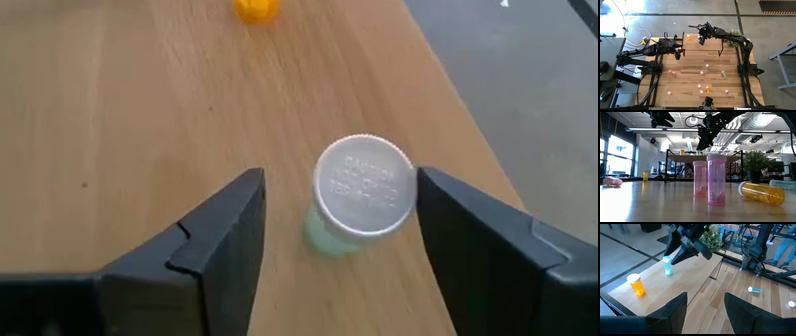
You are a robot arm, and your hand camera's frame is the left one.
(1) i wonder if the pale green bottle seen at (358, 193) is wider than 1 cm
Solution: yep
(2) What's the depth to the pale green bottle seen at (358, 193) in cm?
Solution: 10.3 cm
